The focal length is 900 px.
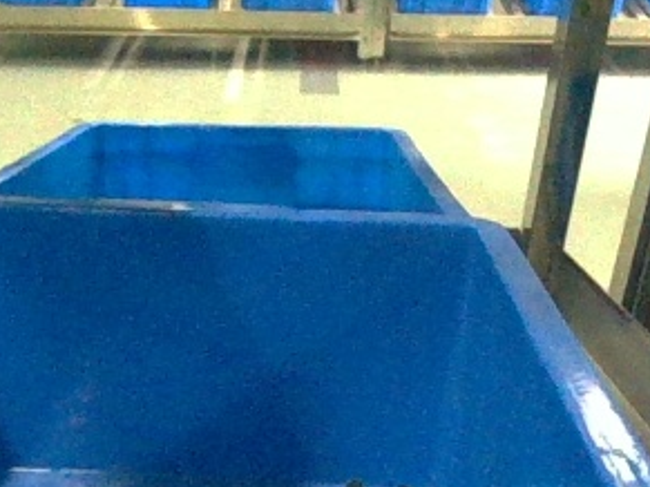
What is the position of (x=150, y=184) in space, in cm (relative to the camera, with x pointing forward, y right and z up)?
(91.3, -17.6, 5.8)

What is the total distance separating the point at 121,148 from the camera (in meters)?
0.90

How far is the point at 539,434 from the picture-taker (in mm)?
324

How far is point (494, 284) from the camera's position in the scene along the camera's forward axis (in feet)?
1.41

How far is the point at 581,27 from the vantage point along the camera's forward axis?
85.6cm

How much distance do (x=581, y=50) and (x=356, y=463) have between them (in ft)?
1.66

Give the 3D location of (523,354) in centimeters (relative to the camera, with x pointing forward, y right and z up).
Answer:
(35.7, 7.9, -4.5)

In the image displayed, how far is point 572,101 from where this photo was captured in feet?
2.89

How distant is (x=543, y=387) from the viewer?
322 mm

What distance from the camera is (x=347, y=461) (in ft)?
1.74

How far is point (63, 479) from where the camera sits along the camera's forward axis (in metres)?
0.53

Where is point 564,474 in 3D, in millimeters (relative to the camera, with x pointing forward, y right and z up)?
(287, 77, -75)

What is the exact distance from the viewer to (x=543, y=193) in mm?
915
